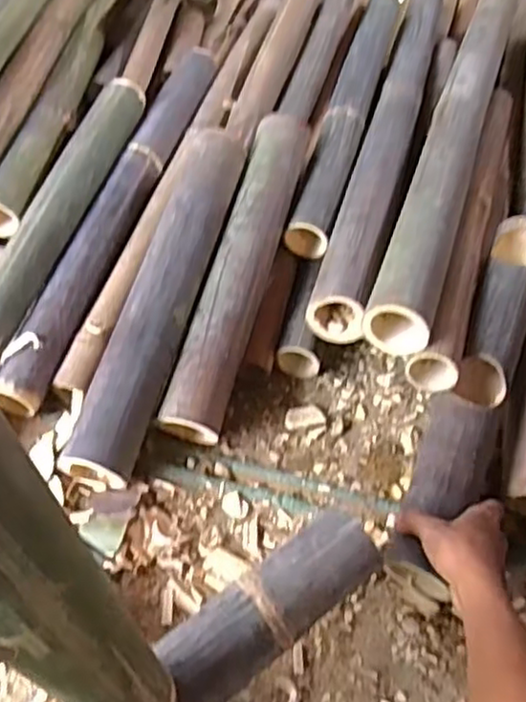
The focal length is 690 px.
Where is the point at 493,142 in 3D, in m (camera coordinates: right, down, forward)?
(0.345, -0.312, 1.026)

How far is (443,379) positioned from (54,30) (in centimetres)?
80.8

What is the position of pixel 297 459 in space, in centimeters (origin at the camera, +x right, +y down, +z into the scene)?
(4.2, 13.0, 81.7)

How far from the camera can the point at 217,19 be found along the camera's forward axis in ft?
4.165

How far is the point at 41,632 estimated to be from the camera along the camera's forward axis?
30.2 cm

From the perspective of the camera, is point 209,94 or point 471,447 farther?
point 209,94

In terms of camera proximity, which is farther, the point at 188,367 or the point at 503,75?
the point at 503,75

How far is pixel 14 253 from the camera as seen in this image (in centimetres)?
83.6

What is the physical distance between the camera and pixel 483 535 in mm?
613

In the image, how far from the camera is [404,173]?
95.5 centimetres

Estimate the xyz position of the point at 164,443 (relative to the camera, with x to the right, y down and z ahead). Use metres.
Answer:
(-0.114, 0.108, 0.801)

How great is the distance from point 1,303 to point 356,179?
0.495 m

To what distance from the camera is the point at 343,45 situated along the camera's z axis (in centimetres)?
117.1

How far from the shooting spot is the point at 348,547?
0.600 m

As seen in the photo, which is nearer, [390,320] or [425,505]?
[425,505]

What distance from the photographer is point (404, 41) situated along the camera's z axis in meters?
1.178

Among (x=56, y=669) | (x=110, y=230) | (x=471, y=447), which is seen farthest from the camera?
(x=110, y=230)

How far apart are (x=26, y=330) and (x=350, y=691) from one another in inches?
20.66

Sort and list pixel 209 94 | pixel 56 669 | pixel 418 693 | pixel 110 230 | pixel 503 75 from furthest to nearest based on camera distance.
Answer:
pixel 503 75, pixel 209 94, pixel 110 230, pixel 418 693, pixel 56 669

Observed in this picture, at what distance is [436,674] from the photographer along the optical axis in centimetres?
67.0

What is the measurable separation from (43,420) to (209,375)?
213 mm

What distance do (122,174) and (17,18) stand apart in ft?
1.027

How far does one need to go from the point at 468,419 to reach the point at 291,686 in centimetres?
32.5
